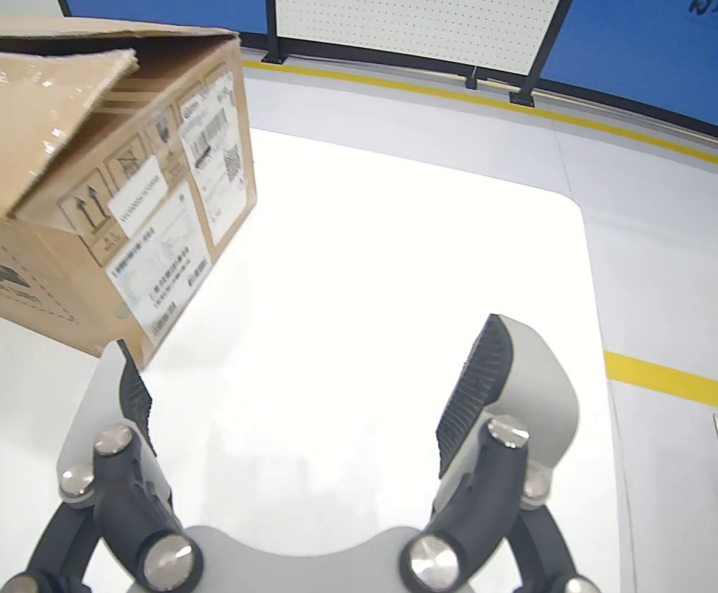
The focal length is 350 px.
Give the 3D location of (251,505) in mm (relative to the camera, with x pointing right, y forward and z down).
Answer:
(-72, 229, 142)

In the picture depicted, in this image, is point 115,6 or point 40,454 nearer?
point 40,454

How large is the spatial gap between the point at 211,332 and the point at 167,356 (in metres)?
0.041

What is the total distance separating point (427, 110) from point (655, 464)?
1817 millimetres

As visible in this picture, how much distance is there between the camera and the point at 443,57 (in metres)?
2.070

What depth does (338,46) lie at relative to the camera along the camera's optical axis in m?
2.125

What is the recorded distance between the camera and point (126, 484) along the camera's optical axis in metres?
0.065

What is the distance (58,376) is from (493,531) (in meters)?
0.331

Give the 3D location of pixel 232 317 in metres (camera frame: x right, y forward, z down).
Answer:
(-0.113, 0.313, 0.022)

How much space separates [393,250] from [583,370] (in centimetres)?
20.1

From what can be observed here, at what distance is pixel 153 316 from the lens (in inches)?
10.70

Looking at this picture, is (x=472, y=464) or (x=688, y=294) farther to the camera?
(x=688, y=294)

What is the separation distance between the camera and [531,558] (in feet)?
0.250

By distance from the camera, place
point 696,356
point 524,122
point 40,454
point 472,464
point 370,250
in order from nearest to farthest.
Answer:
point 472,464 → point 40,454 → point 370,250 → point 696,356 → point 524,122

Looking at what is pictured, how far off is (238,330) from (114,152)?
168 millimetres

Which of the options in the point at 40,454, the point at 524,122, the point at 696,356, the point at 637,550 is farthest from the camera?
the point at 524,122

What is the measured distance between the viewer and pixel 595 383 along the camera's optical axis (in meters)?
0.313

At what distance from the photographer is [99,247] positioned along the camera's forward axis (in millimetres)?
201

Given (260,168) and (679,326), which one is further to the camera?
(679,326)

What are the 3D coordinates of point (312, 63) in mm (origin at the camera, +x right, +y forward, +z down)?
(-284, 2180, -1437)

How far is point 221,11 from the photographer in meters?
2.031

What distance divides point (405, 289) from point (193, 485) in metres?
0.241

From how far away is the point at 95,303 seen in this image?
0.692 feet
